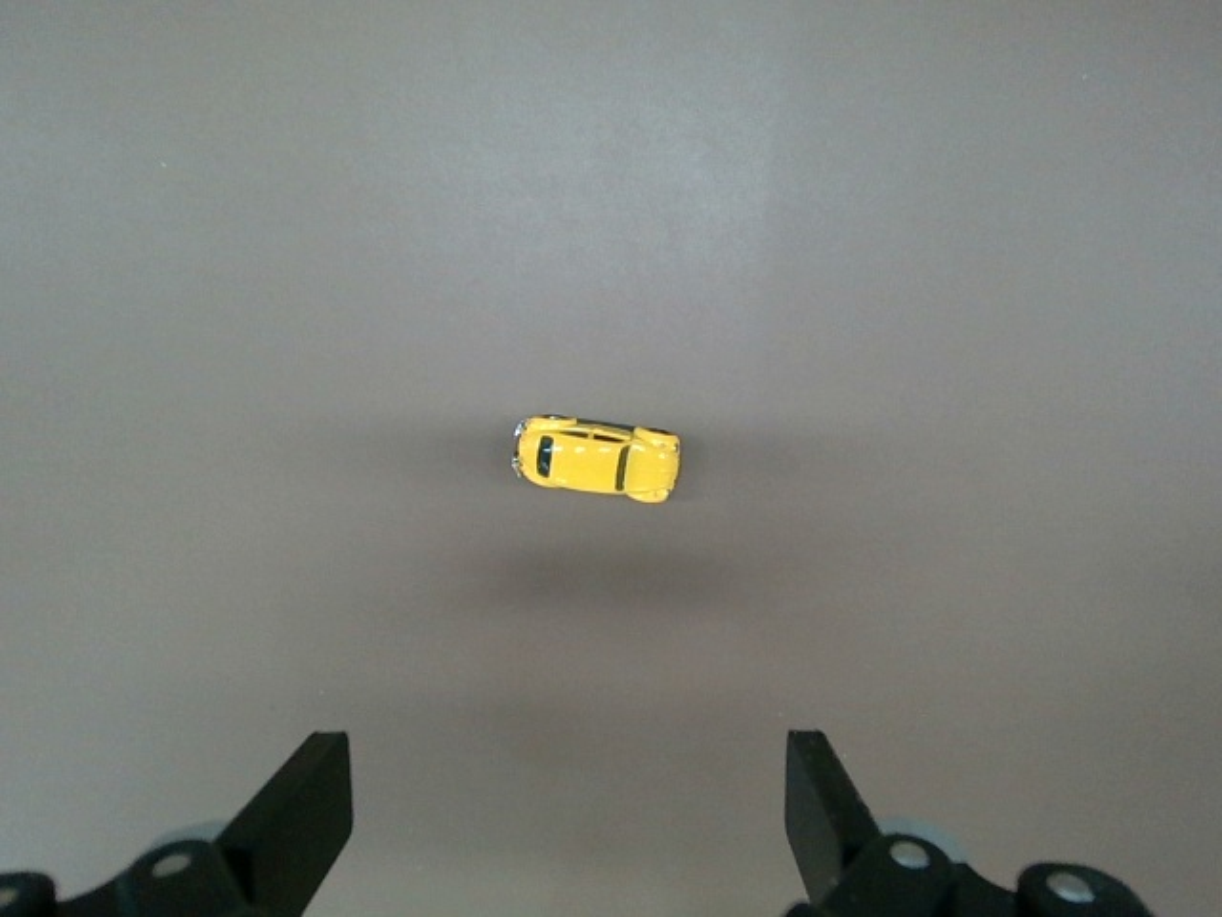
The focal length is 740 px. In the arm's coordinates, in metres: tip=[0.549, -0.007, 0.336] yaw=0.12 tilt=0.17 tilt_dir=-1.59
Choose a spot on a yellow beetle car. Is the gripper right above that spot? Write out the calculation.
Yellow beetle car: at (575, 453)
Where the gripper would land: (612, 438)
Gap right in the picture: about -0.023 m
Gap up in the picture: about -0.009 m
Picture right, in the arm's axes = (cos(yaw), sin(yaw)) = (cos(0.12), sin(0.12)) = (0.993, 0.120)
Picture up, in the arm's axes = (-sin(yaw), cos(yaw)) = (-0.120, 0.993)
Move = gap right * picture right + gap up * picture up = -0.023 * (0.993, 0.120) + (-0.009) * (-0.120, 0.993) = (-0.022, -0.012) m
Goal = tip + move = (0.549, -0.007) + (-0.022, -0.012) = (0.527, -0.019) m
Distance to move = sqrt((-0.022)^2 + (-0.012)^2) = 0.025 m
Lined up (within 0.02 m)? 0.025 >= 0.02, so no
